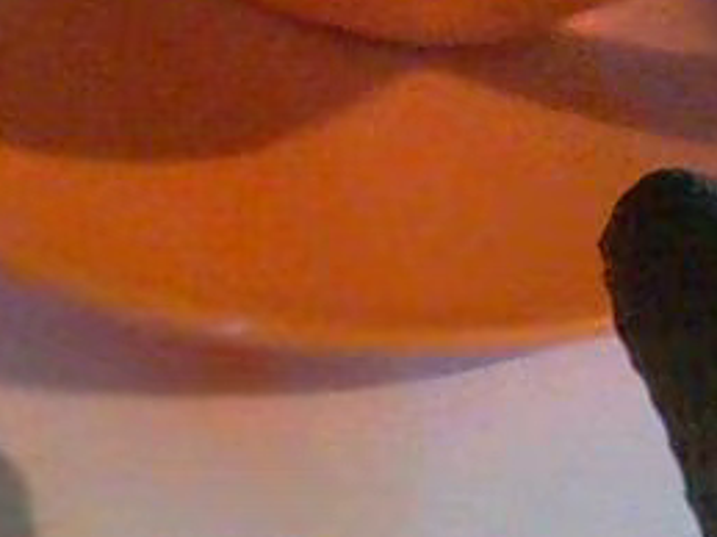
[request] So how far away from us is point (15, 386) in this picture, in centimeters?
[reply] Approximately 14.3 centimeters
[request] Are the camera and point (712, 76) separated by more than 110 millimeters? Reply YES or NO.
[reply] YES
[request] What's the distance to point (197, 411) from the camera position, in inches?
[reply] Approximately 5.9 inches
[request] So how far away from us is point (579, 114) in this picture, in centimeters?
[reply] Approximately 20.7 centimeters
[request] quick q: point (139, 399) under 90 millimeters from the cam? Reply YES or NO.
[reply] NO
